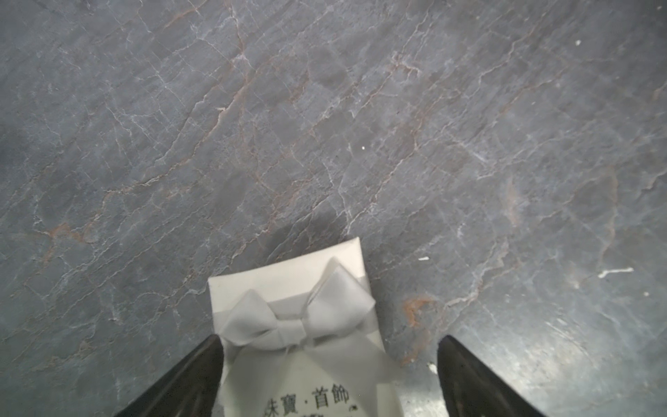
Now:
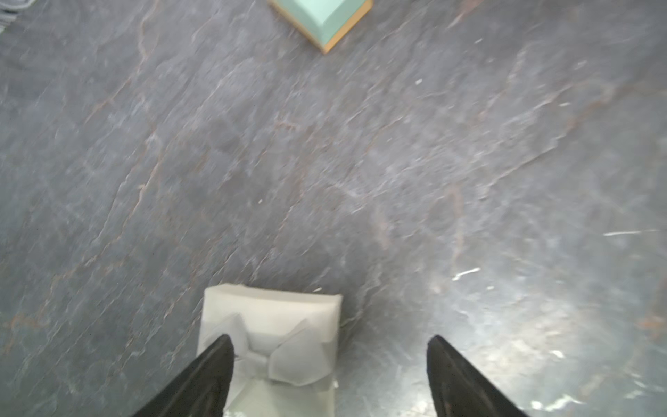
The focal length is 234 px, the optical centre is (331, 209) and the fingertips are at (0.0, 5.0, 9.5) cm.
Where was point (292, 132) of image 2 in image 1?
[411, 76]
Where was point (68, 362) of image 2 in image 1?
[113, 287]
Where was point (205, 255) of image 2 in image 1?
[290, 197]
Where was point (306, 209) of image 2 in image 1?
[420, 165]
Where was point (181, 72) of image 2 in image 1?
out of view
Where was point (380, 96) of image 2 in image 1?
[527, 51]
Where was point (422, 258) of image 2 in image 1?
[560, 244]
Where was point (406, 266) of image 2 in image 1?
[539, 251]
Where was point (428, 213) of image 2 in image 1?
[573, 195]
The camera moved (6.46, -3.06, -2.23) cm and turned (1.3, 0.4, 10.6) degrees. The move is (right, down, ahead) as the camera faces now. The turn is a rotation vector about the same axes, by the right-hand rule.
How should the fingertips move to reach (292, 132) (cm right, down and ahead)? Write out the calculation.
In image 1: (411, 76)
Lens distortion: small
Without the rotation = (411, 76) rotated by (-1.3, -0.4, -10.6) degrees = (383, 71)
Parallax in x = 383 − 292 = 91 px
Pixels from centre = 383 − 331 = 52 px
Depth = (focal length × move right − pixels from centre × move ahead) / parallax = (234 × 6.46 − 52 × (-2.23)) / 91 = (1511.64 − (-115.96)) / 91 = 1627.6 / 91 = 17.9 cm
Right of the camera ≈ -3.0 cm
Down from the camera ≈ -5.5 cm
Offset = (right, down, depth) − fingertips = (-3.0, -5.5, 17.9) − (0.0, 5.0, 9.5) = (-3.0, -10.5, 8.4) cm
Between the fingers? no
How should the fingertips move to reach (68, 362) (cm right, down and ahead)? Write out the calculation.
In image 1: (113, 287)
Lens distortion: small
Without the rotation = (113, 287) rotated by (-1.3, -0.4, -10.6) degrees = (127, 333)
Parallax in x = 127 − 68 = 59 px
Pixels from centre = 127 − 331 = -204 px
Depth = (focal length × move right − pixels from centre × move ahead) / parallax = (234 × 6.46 − (-204) × (-2.23)) / 59 = (1511.64 − 454.92) / 59 = 1056.72 / 59 = 17.9 cm
Right of the camera ≈ -20.2 cm
Down from the camera ≈ 11.0 cm
Offset = (right, down, depth) − fingertips = (-20.2, 11.0, 17.9) − (0.0, 5.0, 9.5) = (-20.2, 6.0, 8.4) cm
Between the fingers? no
